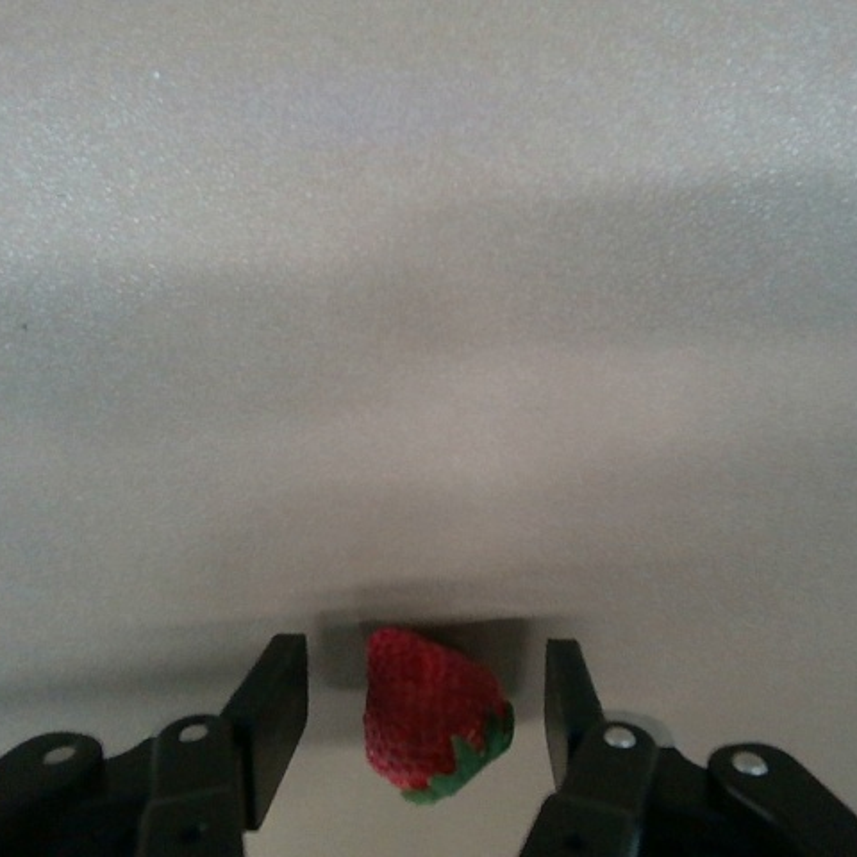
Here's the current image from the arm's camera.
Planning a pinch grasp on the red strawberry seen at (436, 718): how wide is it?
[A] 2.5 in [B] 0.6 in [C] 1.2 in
C
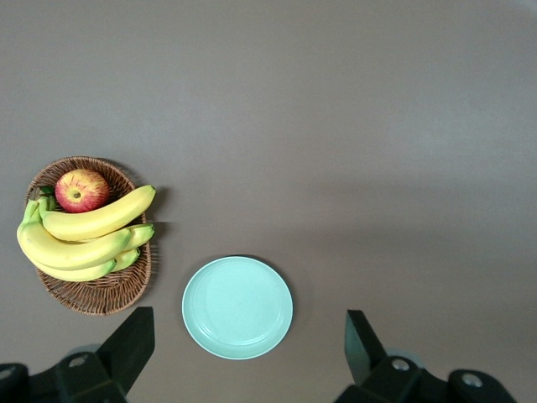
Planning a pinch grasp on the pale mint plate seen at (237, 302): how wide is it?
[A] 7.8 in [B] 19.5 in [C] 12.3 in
A
